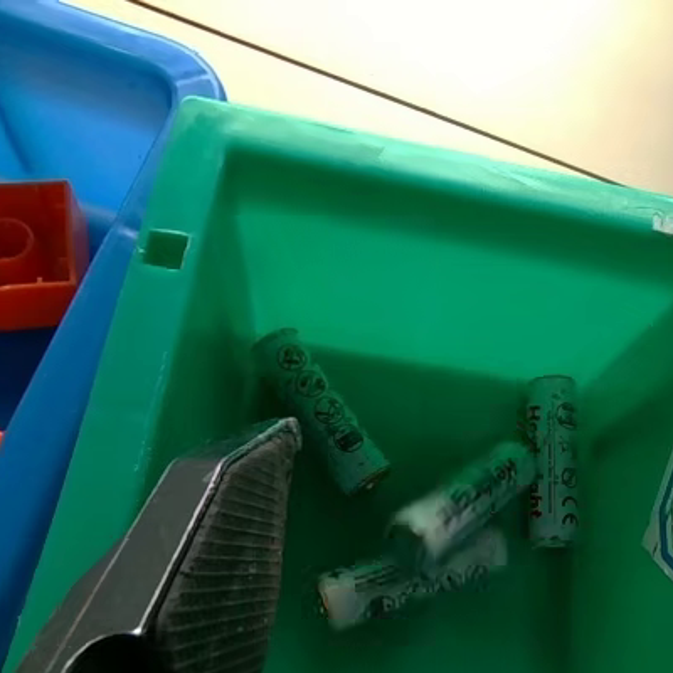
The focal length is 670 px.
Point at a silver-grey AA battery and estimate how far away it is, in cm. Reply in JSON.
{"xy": [355, 461], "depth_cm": 17.5}
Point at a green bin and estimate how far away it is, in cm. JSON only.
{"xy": [429, 352], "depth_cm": 19.4}
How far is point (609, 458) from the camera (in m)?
0.183
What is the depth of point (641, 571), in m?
0.156
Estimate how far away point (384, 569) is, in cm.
17.0
